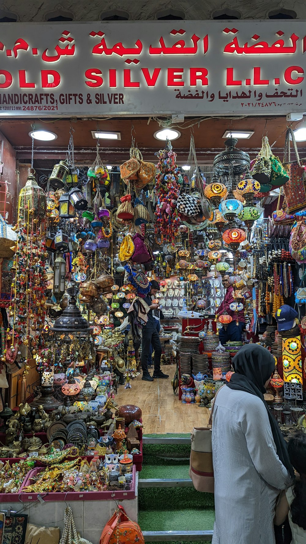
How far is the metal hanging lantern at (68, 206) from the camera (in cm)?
309.0
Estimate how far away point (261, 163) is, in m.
2.63
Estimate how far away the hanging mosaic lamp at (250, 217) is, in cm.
302.9
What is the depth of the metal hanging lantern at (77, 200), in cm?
298.6
